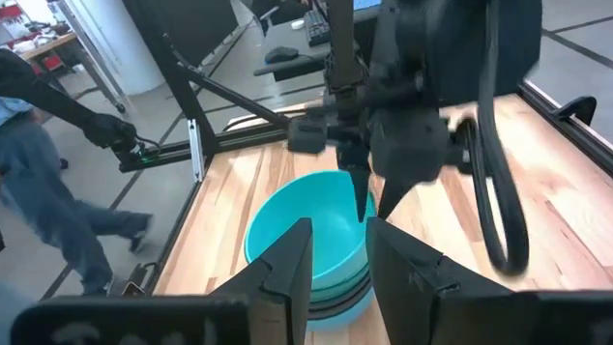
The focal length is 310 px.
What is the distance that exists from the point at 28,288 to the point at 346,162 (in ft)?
7.858

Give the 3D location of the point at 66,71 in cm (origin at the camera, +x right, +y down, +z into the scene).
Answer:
(-287.1, -120.1, 373.9)

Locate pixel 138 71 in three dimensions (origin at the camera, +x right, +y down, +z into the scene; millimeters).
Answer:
(-2049, -1239, 3829)

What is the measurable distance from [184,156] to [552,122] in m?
0.814

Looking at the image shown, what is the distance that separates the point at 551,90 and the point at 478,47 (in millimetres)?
2494

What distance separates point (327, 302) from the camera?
0.309 meters

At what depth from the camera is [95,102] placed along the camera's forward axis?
11.866ft

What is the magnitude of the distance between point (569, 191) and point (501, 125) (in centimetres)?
19.6

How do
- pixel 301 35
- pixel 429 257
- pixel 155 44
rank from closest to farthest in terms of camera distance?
pixel 429 257, pixel 155 44, pixel 301 35

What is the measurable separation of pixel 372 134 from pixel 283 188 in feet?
0.593

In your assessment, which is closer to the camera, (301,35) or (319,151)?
(319,151)

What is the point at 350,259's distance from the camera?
28.9 centimetres

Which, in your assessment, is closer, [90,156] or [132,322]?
[132,322]

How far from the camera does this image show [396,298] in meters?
0.079

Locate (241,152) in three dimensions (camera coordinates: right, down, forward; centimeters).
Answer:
(-16.2, -5.0, 78.2)

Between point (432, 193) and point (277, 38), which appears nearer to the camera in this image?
point (432, 193)

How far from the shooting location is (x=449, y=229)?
45.6cm

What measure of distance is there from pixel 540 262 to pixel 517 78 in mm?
322

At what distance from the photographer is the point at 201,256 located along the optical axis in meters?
0.543

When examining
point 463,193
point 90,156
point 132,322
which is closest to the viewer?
point 132,322

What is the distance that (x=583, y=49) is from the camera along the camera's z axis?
7.712 feet

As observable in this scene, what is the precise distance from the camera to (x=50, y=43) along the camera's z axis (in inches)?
122.96

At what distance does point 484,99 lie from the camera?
0.152m
